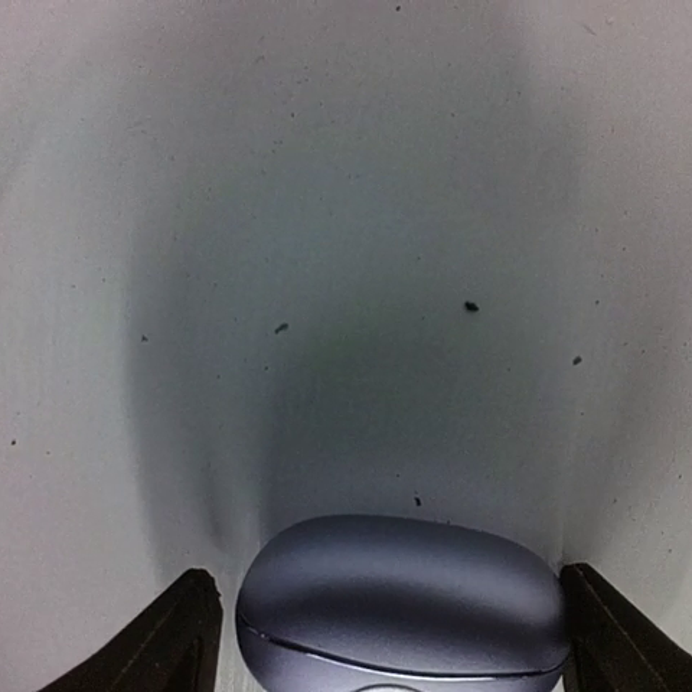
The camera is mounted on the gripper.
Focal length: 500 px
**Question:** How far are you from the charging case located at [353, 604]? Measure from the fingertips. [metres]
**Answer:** 0.024 m

